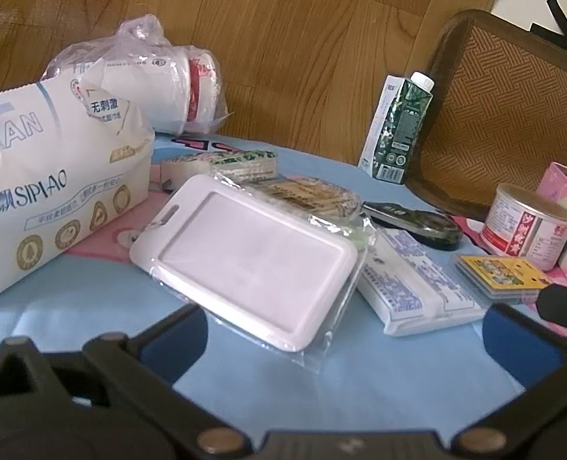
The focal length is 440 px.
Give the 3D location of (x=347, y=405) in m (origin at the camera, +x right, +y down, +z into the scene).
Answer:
(0.025, 0.073, 0.172)

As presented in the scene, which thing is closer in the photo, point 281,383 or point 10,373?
point 10,373

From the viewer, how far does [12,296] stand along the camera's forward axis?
17.1cm

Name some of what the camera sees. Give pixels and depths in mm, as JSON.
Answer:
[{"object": "tissue pack", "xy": [14, 189], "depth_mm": 158}]

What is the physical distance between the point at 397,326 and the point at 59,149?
0.186 metres

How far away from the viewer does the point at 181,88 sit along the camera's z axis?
14.87 inches

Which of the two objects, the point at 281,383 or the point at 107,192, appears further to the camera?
the point at 107,192

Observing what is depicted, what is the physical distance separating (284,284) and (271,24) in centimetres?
36.6

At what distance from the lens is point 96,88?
232 mm

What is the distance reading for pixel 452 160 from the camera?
1.764 ft

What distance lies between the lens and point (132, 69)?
36.3cm

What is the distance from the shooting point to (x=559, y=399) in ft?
0.206

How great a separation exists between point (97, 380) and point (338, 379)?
0.401 feet

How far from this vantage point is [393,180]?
0.489 meters

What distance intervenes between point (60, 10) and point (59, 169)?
14.79 inches

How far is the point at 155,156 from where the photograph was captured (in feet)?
1.156

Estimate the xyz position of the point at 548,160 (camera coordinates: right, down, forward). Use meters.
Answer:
(0.383, -0.100, 0.555)

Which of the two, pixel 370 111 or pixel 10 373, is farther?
pixel 370 111
